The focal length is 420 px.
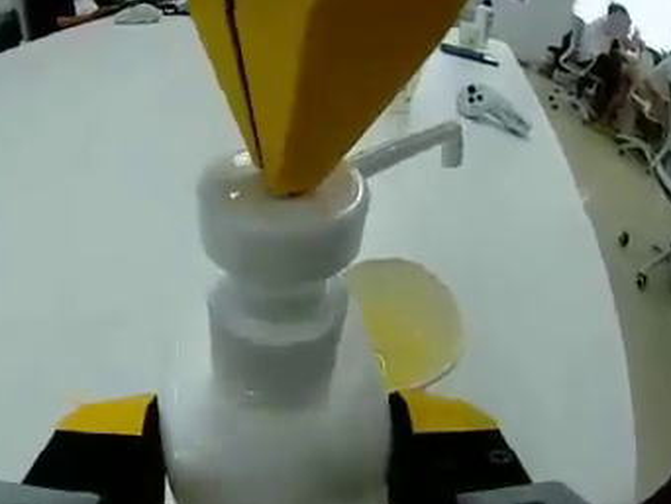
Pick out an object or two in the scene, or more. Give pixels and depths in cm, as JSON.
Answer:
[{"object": "white bottle", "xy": [277, 501], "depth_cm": 8.8}, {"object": "white table", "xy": [14, 275], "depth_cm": 24.9}]

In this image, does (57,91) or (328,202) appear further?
(57,91)

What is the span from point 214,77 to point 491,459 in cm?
65.7

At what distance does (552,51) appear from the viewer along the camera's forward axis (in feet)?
14.12

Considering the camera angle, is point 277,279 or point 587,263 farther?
point 587,263

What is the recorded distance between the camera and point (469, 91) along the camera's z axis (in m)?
0.64

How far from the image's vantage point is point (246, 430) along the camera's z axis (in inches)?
3.42

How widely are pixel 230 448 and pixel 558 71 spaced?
5589mm

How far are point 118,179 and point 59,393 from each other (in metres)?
0.23

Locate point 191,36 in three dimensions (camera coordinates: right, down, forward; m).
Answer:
(-0.319, -0.491, 0.811)

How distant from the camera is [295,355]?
0.269 ft

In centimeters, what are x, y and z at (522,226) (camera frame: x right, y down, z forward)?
(20.2, -2.4, 41.4)

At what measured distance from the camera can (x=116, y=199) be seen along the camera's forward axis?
339mm

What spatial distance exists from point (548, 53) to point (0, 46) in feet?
18.81

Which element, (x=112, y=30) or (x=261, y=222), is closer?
(x=261, y=222)

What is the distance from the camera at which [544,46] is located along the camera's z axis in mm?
4540

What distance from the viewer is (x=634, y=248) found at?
84.95 inches

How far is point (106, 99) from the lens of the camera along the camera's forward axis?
0.50 metres
